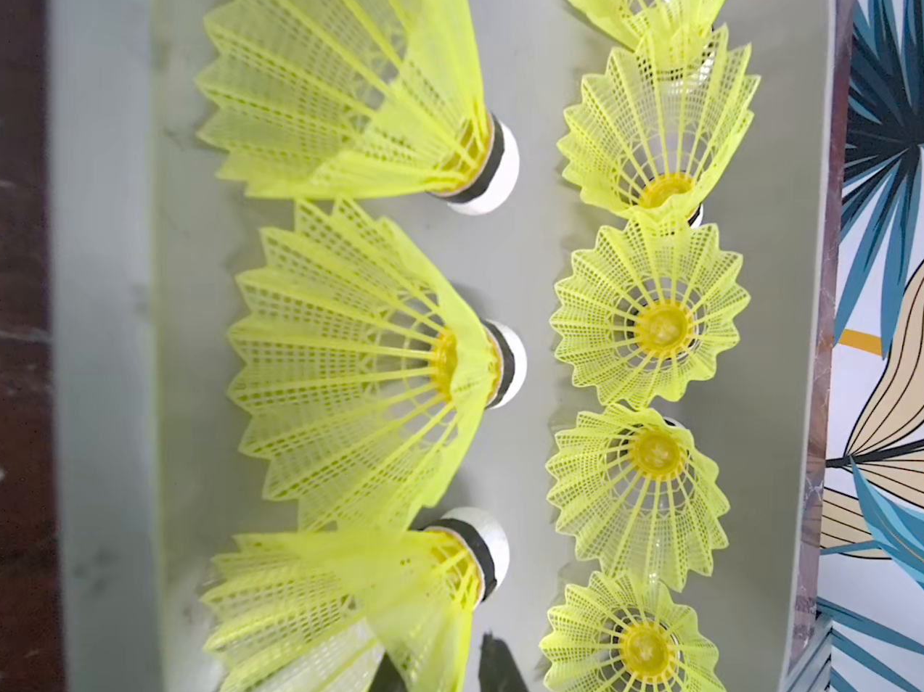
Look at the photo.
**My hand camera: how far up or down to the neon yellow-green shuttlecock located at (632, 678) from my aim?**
0.121 metres down

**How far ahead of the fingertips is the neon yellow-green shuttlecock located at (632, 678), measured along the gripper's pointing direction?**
0.077 metres

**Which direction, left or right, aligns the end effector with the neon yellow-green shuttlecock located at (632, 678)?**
right

